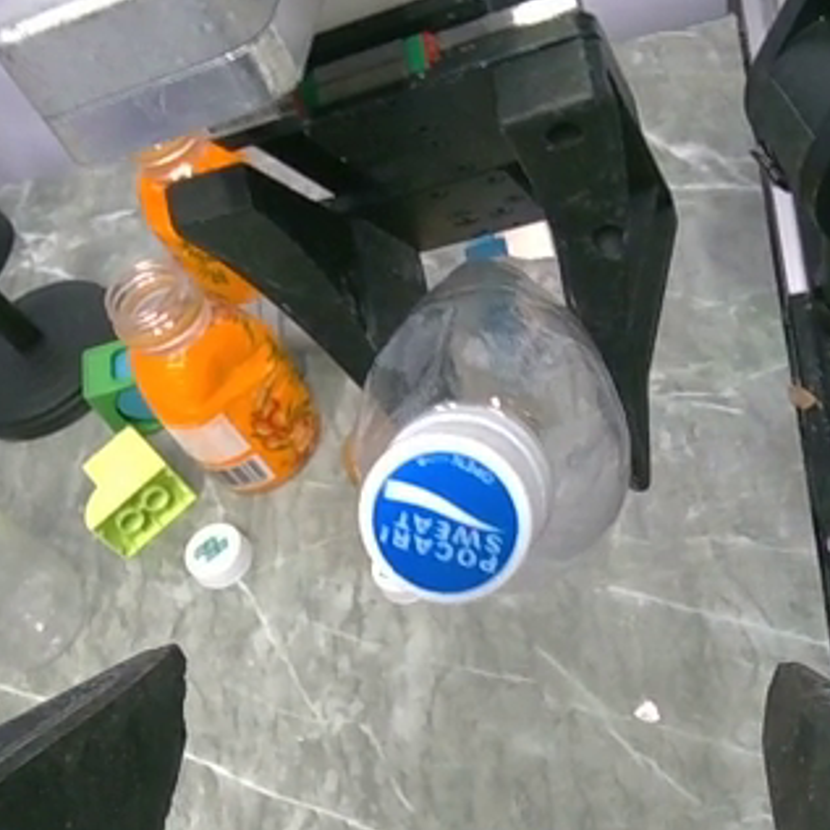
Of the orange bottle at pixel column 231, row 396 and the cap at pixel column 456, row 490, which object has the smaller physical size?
cap
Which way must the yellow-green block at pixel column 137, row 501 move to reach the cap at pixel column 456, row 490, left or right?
right
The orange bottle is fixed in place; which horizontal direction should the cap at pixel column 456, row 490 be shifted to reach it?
left
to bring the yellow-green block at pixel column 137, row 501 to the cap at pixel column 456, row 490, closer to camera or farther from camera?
closer
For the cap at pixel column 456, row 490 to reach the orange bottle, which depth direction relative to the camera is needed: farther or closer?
farther
